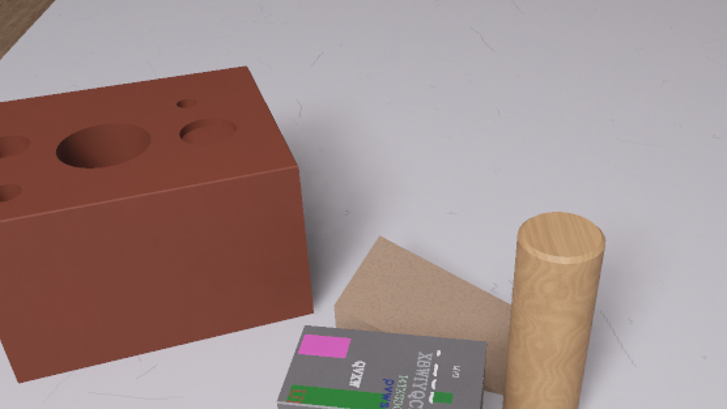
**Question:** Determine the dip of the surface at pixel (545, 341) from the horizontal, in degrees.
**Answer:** 90 degrees.

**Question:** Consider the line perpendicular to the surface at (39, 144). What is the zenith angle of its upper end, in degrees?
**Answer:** 0 degrees.

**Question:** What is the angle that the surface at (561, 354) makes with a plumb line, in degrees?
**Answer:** 0 degrees.

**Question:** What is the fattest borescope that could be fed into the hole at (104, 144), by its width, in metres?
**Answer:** 0.036 m.

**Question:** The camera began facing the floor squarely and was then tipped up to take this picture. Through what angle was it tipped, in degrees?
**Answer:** 57 degrees.

